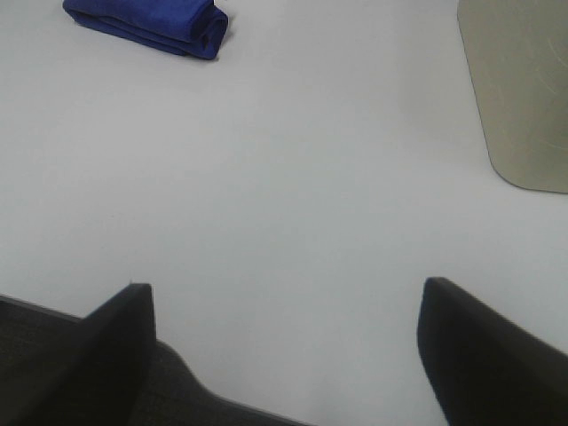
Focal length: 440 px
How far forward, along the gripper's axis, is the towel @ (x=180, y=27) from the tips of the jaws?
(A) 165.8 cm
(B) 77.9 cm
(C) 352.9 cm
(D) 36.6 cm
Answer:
D
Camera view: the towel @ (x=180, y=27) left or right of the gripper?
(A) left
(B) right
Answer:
A
